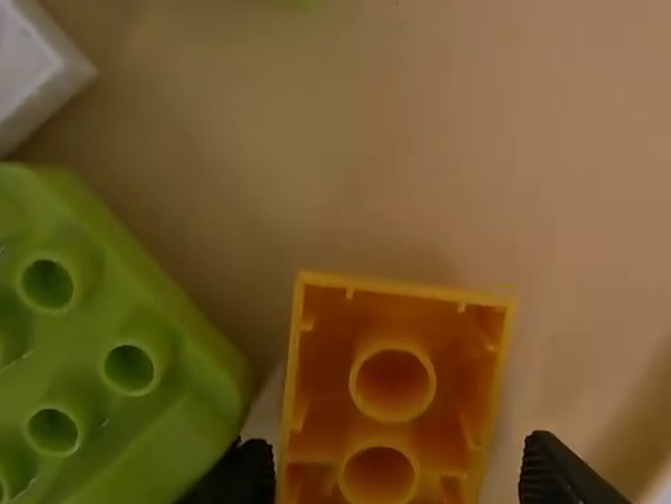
For a straight-on approach to the bright green block seen at (85, 382), what lateral and vertical repositioning does the gripper need first? [millimetres] Return JSON. Positive means right and up.
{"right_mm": -44, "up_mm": 26}
vertical distance from gripper axis to the white block seen at (2, 52) (gripper frame)? [millimetres] Return JSON. Count up as positive.
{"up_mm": 67}
How far to the left or right of where the gripper is pointing is the white block seen at (2, 52)? [millimetres] Return JSON. Use signs: + is right.
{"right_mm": -57}
Distance of the white block seen at (2, 52) from the lens? [millimetres] Return JSON.
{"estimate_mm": 76}
